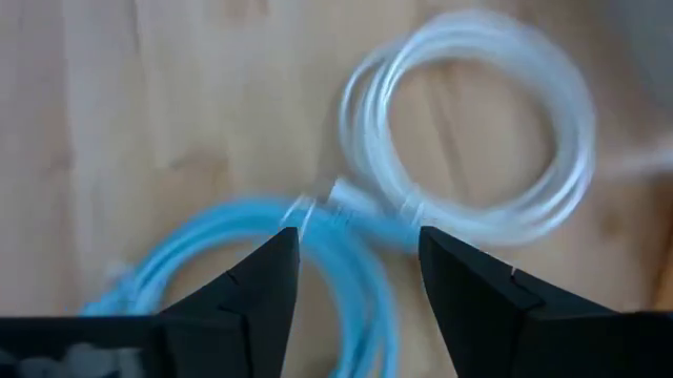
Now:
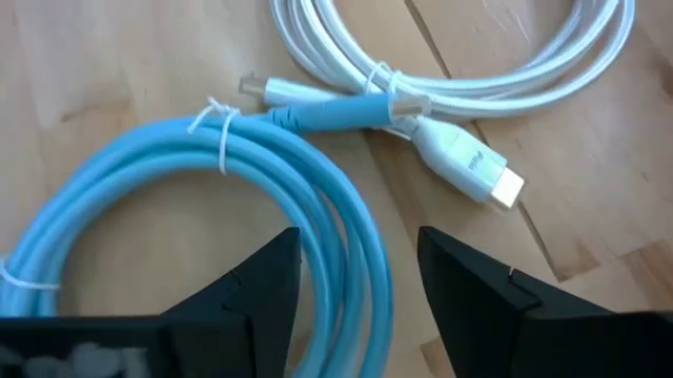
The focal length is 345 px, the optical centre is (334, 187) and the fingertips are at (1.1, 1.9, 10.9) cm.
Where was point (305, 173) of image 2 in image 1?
[351, 264]
